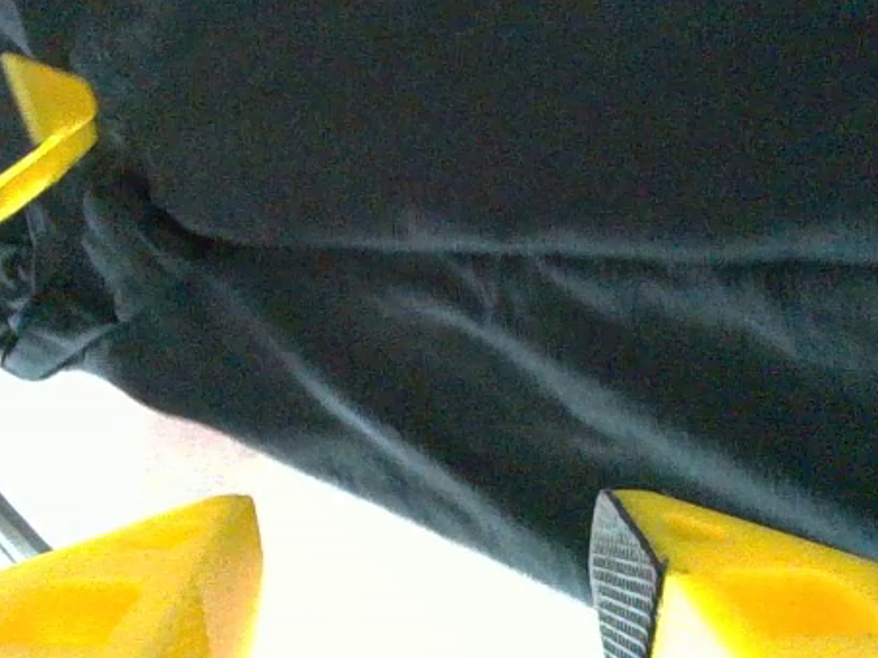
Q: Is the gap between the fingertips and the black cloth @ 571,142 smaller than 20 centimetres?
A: yes
